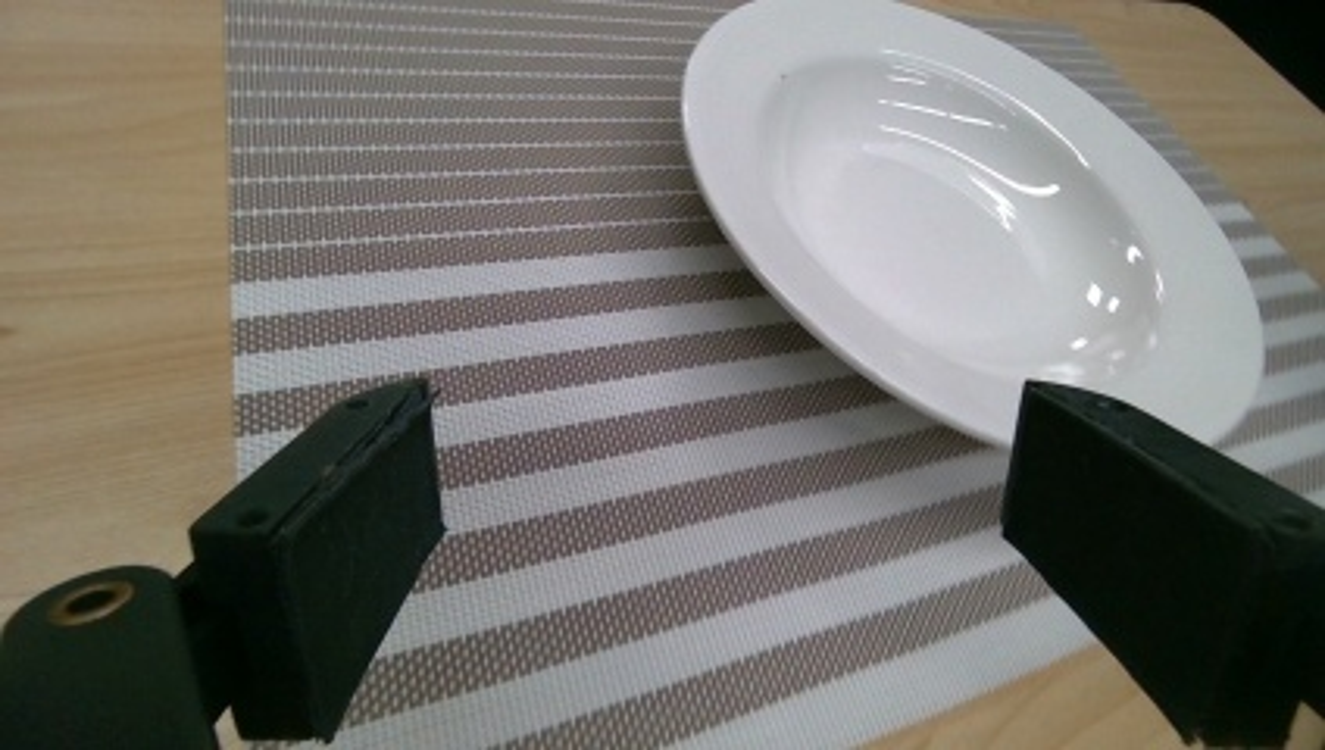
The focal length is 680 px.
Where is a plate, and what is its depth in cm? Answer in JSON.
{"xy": [967, 226], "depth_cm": 26.1}
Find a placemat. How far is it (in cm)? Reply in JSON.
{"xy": [723, 576], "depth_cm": 16.7}
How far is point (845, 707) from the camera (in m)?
0.160
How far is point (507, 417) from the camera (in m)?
0.174
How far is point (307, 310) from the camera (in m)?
0.173
